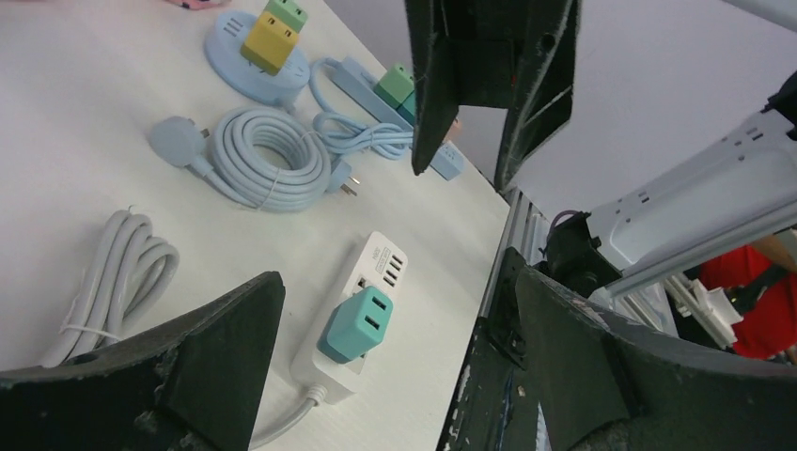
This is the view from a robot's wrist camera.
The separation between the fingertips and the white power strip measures 22.5 centimetres.
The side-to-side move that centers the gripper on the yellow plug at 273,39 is 12.4 centimetres to the left.
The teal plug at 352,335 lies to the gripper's left.
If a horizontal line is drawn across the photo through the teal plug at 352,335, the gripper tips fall above it.
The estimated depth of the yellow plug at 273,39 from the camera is 39.3 centimetres.
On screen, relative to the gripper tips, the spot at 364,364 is lower.
